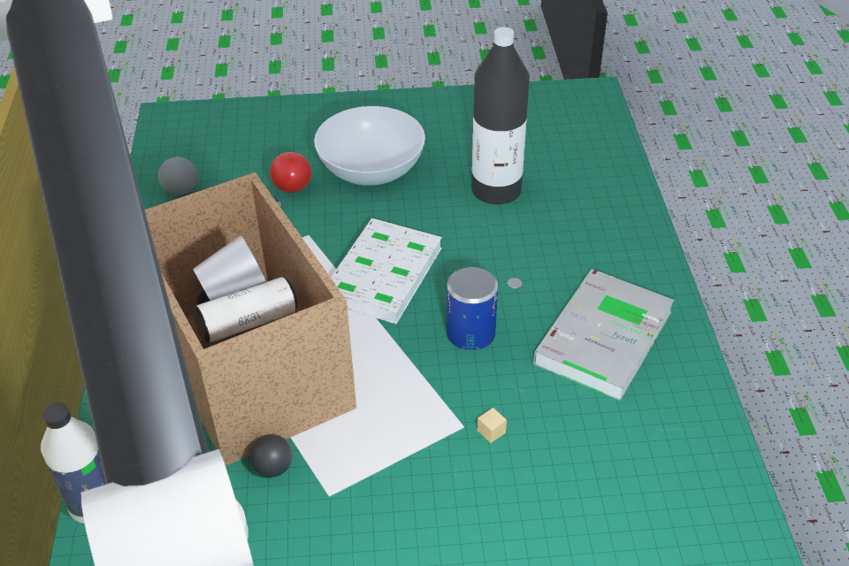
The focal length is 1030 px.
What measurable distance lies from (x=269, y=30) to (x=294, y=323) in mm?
2841

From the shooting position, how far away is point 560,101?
6.540ft

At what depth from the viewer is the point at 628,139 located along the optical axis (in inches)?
74.98

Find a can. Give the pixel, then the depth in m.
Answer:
[471,309], 1.469 m

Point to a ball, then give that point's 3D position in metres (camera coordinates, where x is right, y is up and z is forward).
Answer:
(178, 176), at (-0.421, 0.182, 1.756)

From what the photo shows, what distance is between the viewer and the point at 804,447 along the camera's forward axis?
2505 millimetres

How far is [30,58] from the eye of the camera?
72.6 centimetres

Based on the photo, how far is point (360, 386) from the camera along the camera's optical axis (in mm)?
1490

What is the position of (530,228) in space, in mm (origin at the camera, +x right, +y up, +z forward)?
(178, 92, 1731)

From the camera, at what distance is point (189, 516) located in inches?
24.41

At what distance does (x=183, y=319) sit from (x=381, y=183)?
58.8 centimetres

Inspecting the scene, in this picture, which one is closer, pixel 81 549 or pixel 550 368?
pixel 81 549

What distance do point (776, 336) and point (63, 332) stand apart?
1817 mm

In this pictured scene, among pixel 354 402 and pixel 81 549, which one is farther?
pixel 354 402

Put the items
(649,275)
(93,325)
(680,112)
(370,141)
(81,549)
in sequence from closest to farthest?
(93,325) → (81,549) → (649,275) → (370,141) → (680,112)

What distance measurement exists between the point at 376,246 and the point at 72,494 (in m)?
0.617

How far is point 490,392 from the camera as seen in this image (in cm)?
148.1

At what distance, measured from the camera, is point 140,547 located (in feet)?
2.002

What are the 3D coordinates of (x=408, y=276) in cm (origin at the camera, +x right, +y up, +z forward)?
(-2.6, 1.0, 161.5)
